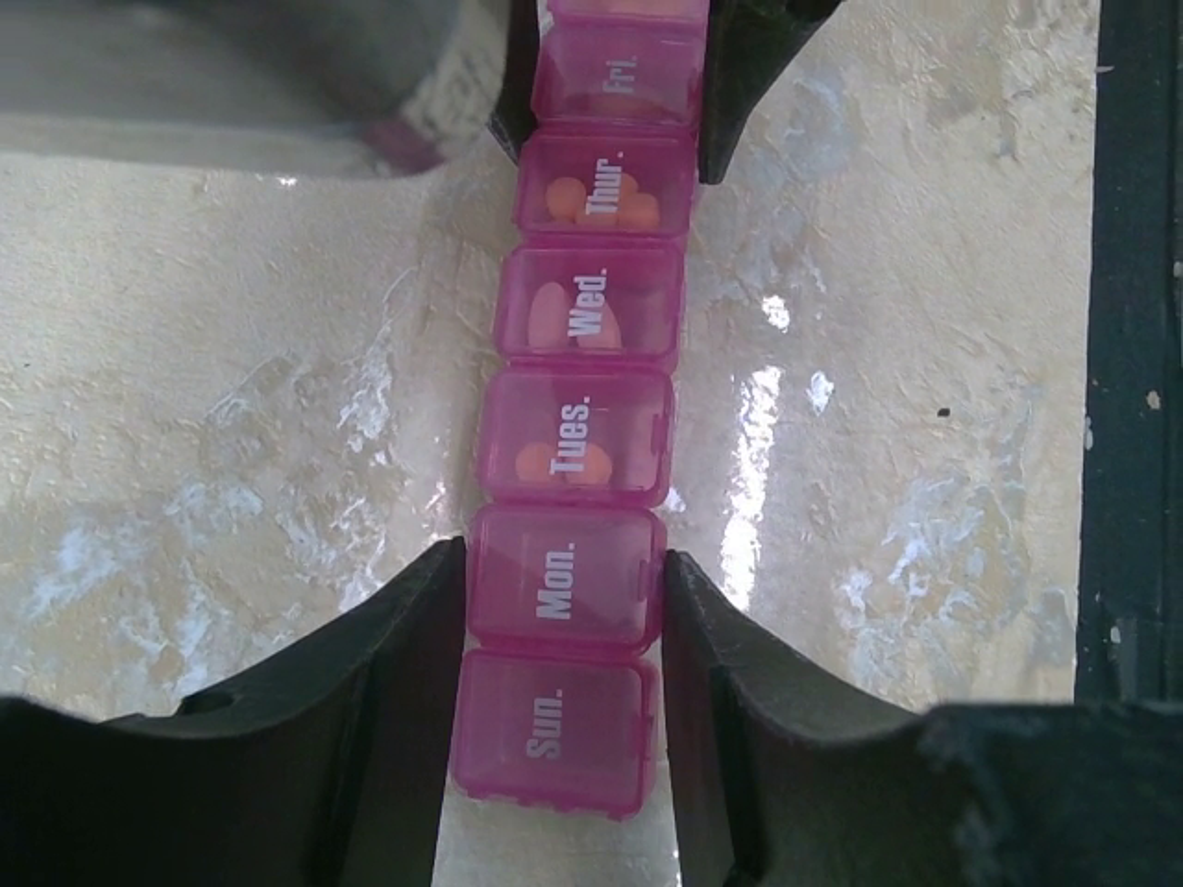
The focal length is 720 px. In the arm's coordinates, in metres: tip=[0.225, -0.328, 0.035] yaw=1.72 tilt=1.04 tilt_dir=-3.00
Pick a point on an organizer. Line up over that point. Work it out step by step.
Organizer: at (557, 703)
Going straight down, the gripper lands at: (563, 568)
Error right in the image ≈ -0.001 m
Error up in the image ≈ -0.026 m
Image right, in the arm's axes = (cos(yaw), sin(yaw)) = (cos(1.72), sin(1.72)) = (-0.149, 0.989)
Image up, in the arm's axes = (-sin(yaw), cos(yaw)) = (-0.989, -0.149)
Move = error right × image right + error up × image up = -0.001 × (-0.149, 0.989) + (-0.026) × (-0.989, -0.149) = (0.026, 0.003) m
New position = tip + move = (0.225, -0.328) + (0.026, 0.003) = (0.251, -0.325) m
Length of the move = √(0.026² + 0.003²) = 0.026 m
Lined up already (within 0.02 m)? 0.026 ≥ 0.02, so no
